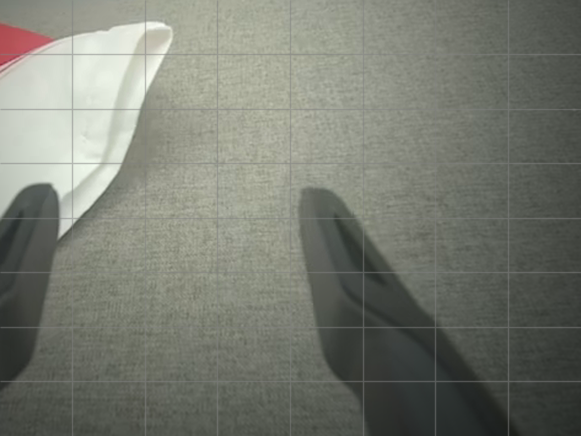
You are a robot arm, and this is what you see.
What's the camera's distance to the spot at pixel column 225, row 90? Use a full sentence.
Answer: The spot at pixel column 225, row 90 appears at a camera distance of 274 millimetres.
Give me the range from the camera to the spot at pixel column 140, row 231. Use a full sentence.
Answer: From the lens, the spot at pixel column 140, row 231 is about 213 millimetres away.
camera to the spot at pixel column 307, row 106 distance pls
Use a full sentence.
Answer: The spot at pixel column 307, row 106 sits 264 millimetres from the camera.
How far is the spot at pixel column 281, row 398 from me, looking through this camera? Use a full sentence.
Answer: Along the camera's viewing axis, the spot at pixel column 281, row 398 is 175 millimetres out.
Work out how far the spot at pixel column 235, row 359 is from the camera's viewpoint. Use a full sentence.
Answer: Measured from the camera, the spot at pixel column 235, row 359 is 181 millimetres away.
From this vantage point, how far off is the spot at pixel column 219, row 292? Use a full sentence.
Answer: The estimated depth of the spot at pixel column 219, row 292 from the camera is 196 millimetres.
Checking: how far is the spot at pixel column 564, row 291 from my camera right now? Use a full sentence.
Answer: The spot at pixel column 564, row 291 has a depth from the camera of 199 millimetres.
